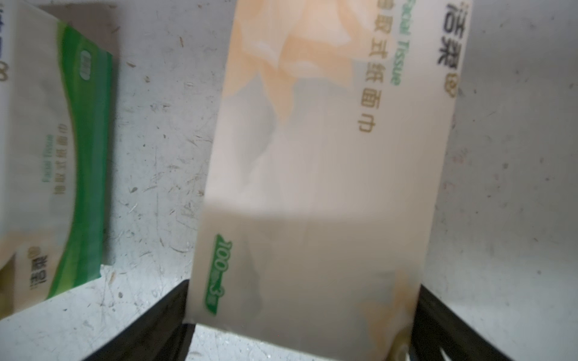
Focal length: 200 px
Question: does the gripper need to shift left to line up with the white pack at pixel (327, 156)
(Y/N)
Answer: N

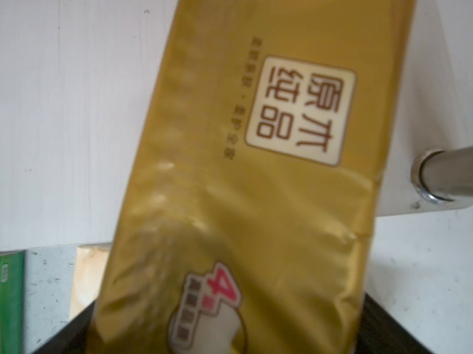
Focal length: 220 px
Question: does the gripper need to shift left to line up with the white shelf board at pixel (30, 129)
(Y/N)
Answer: Y

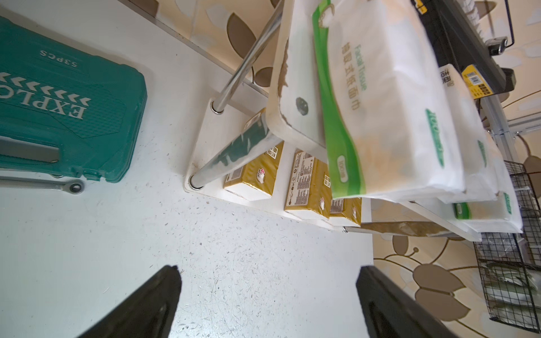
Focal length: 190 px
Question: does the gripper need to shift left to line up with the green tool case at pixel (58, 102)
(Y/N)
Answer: Y

